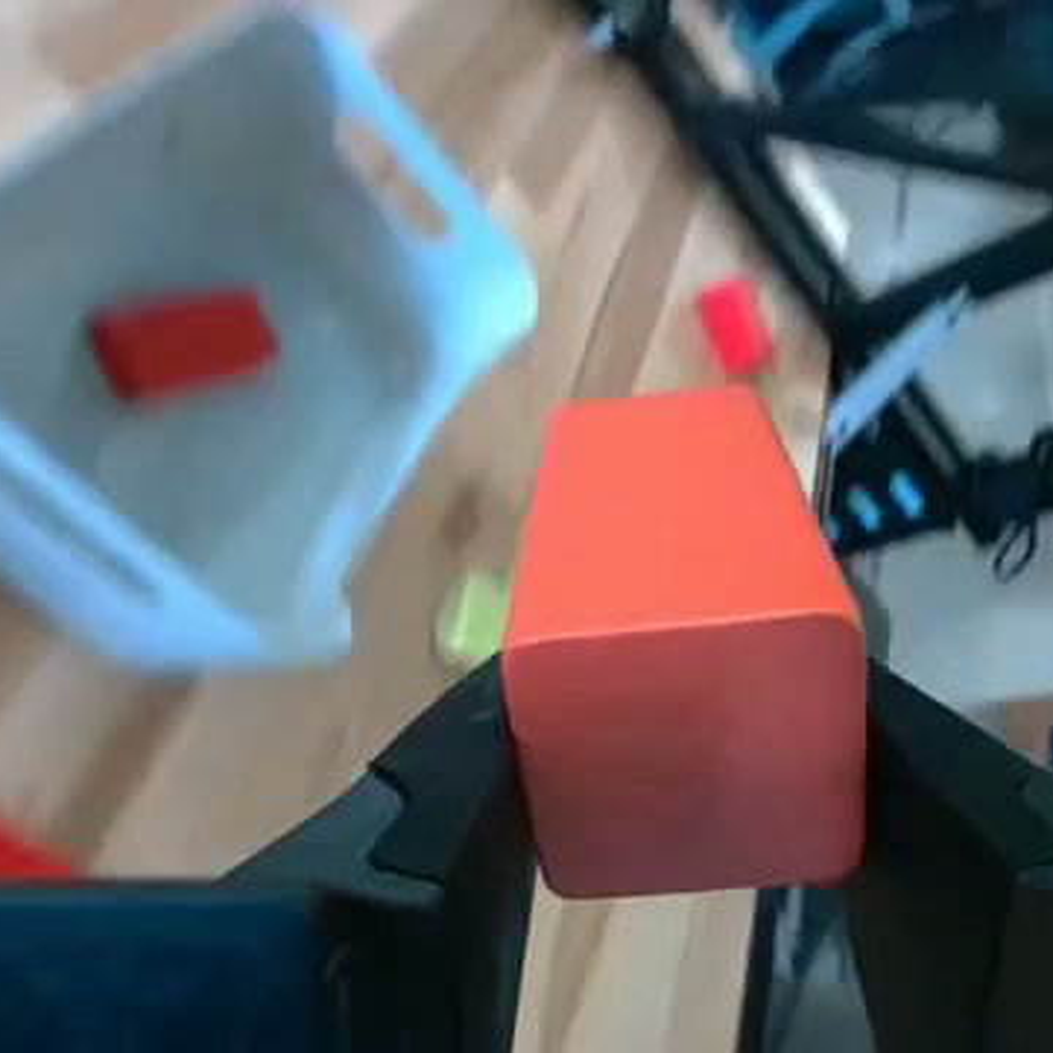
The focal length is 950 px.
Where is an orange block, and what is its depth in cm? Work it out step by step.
Position in the image: (685, 633)
Opposite edges: (505, 654), (861, 628)
Size in pixels = √((861 - 505)² + (654 - 628)²) = 357 px
True size ≈ 3.0 cm
Distance = focal length × true size / size in pixels = 950 × 3.0 / 357 = 8.0 cm
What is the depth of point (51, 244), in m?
0.312
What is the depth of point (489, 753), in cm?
7.8
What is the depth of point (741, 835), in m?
0.087
